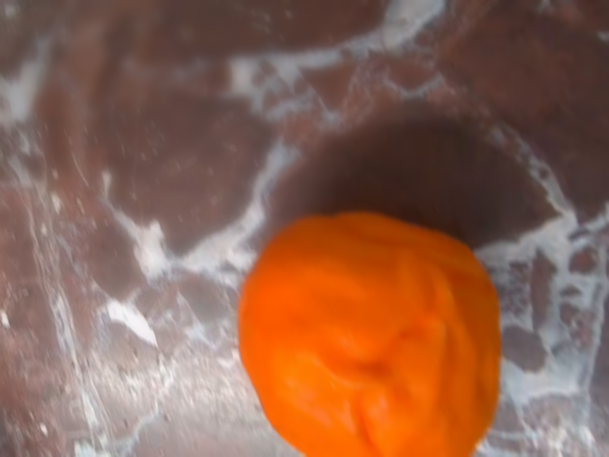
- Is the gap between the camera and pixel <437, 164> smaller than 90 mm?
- no
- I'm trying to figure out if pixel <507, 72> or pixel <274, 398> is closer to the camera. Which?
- Out of pixel <507, 72> and pixel <274, 398>, closest to the camera is pixel <274, 398>.
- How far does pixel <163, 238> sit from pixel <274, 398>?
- The actual distance between pixel <274, 398> and pixel <163, 238> is close to 89 mm.
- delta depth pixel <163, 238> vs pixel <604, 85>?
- Compared with pixel <604, 85>, pixel <163, 238> is farther from the lens by 33 mm.
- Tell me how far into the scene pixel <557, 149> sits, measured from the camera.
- By my estimate, pixel <557, 149> is 207 mm from the camera.
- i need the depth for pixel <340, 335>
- The depth of pixel <340, 335> is 161 mm.
